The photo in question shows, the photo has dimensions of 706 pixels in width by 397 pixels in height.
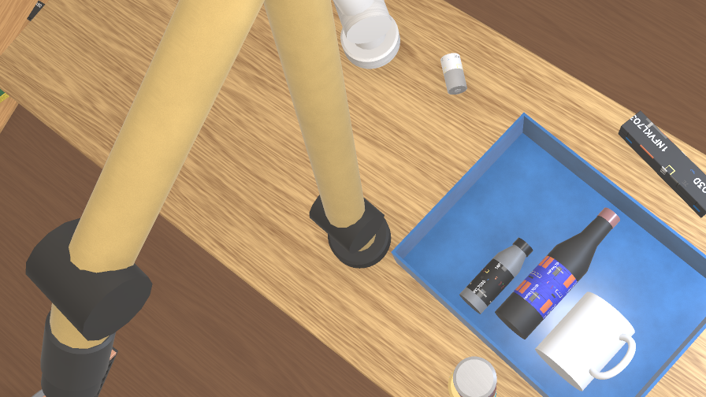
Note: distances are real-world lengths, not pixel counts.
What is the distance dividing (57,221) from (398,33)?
1311 mm

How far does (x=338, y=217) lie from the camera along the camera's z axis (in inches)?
44.68

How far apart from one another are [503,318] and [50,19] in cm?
100.9

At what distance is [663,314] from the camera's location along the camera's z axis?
122.8cm

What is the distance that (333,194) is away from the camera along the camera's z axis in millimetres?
1055

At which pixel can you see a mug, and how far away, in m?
(588,342), 1.151 m

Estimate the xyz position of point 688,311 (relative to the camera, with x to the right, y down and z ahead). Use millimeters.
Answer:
(497, 168, 1224)

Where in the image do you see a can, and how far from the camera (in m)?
(475,378), 1.000 m

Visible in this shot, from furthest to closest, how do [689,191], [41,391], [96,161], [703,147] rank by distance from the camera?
[703,147]
[96,161]
[689,191]
[41,391]

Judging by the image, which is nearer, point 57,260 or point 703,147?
point 57,260

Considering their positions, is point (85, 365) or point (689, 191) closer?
point (85, 365)

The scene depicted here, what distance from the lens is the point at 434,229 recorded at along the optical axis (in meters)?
1.322

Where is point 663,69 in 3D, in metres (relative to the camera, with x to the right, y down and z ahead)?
(0.804, -0.333, 2.135)

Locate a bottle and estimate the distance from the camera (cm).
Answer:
(554,276), 121.1 cm

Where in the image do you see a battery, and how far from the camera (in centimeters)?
(453, 73), 136.1 centimeters

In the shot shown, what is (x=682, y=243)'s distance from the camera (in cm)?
119.1

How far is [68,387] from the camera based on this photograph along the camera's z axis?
0.807m

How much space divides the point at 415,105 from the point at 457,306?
346mm

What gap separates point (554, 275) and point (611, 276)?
0.109 m

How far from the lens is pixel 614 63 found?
2162 mm

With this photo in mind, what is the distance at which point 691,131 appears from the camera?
207.7 cm
